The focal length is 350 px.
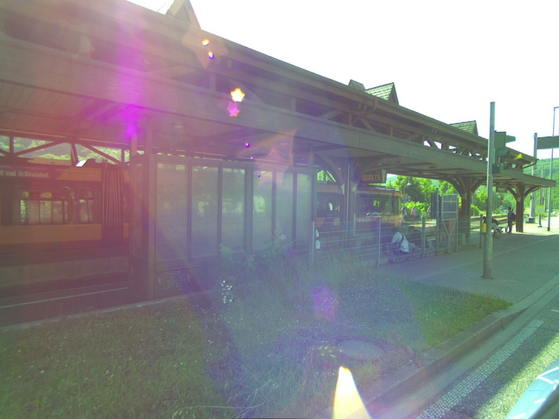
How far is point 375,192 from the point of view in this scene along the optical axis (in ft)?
85.9

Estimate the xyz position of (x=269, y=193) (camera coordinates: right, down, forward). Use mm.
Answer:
(-194, -300, 6817)

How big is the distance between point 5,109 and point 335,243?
6198 millimetres

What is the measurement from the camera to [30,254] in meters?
10.7

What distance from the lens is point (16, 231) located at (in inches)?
443

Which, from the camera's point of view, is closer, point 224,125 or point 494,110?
point 224,125

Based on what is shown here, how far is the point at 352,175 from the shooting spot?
35.4 ft

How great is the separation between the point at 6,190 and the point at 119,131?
7.19 metres

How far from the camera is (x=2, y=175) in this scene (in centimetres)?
1102

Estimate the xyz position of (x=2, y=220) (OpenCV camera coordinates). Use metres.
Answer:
(-8.97, 0.33, 11.00)

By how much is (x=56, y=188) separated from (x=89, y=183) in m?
1.08

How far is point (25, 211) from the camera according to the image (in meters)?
11.4

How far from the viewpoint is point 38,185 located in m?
11.7

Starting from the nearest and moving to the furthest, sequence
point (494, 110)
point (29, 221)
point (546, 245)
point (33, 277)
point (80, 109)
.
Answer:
point (80, 109) < point (494, 110) < point (33, 277) < point (29, 221) < point (546, 245)

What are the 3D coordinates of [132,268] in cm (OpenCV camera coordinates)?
(-486, 186, 1134)

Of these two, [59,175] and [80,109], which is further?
[59,175]

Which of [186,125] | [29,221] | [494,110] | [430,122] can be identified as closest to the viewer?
[186,125]

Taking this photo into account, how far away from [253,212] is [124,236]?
29.8ft

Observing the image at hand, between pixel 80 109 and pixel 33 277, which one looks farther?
pixel 33 277

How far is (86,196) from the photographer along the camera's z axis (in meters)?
14.6

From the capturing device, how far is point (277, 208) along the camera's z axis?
7.10 metres

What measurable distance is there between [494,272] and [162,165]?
25.9ft

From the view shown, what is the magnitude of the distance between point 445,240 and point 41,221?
14.1 meters
